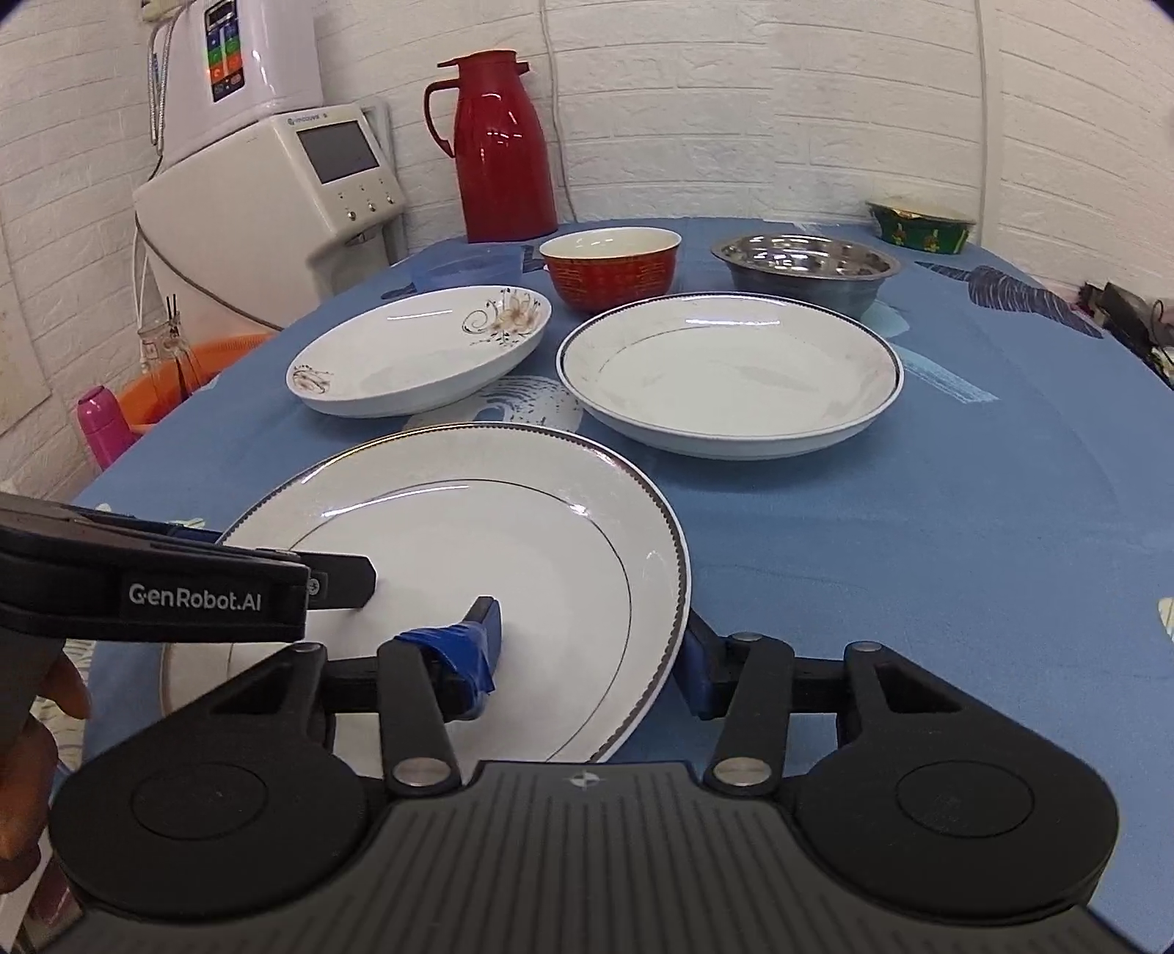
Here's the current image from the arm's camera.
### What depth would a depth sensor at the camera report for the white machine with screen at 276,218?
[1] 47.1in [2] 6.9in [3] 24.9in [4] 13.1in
3

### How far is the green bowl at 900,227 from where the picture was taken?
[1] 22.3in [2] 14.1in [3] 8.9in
1

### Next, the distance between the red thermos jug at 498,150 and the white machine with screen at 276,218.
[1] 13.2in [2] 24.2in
1

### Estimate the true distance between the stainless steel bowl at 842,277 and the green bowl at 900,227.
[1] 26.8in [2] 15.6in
2

